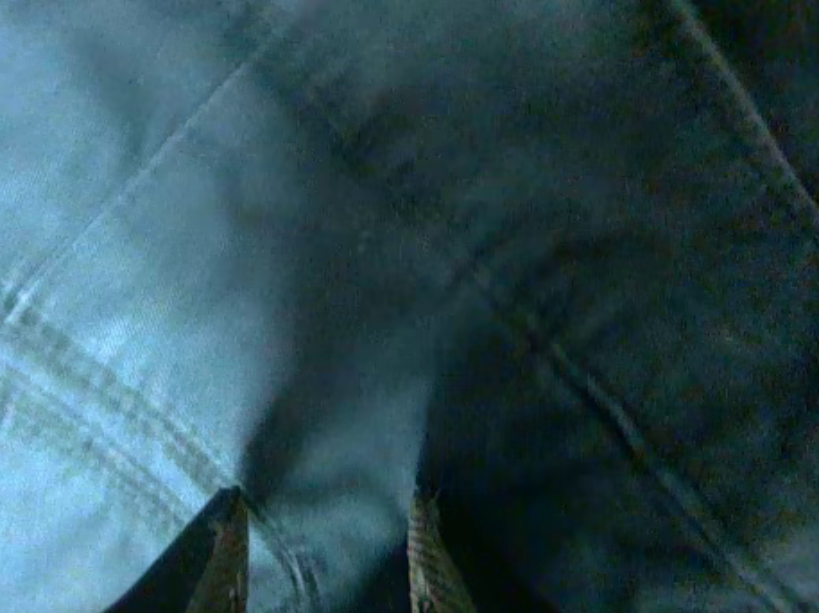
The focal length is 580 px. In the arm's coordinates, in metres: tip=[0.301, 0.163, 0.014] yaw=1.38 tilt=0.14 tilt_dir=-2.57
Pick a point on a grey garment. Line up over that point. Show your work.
Grey garment: at (284, 235)
Going straight down, the gripper lands at: (327, 507)
Offset right in the picture ≈ -0.009 m
Offset up in the picture ≈ 0.046 m
Picture right, in the arm's axes = (cos(yaw), sin(yaw)) = (cos(1.38), sin(1.38)) = (0.190, 0.982)
Picture up, in the arm's axes = (-sin(yaw), cos(yaw)) = (-0.982, 0.190)
Move = offset right × picture right + offset up × picture up = -0.009 × (0.190, 0.982) + 0.046 × (-0.982, 0.190) = (-0.047, 0.000) m
New position = tip + move = (0.301, 0.163) + (-0.047, 0.000) = (0.254, 0.163) m
Length of the move = √((-0.047)² + 0.000²) = 0.047 m
Lined up before moving (within 0.02 m)? 0.047 ≥ 0.02, so no
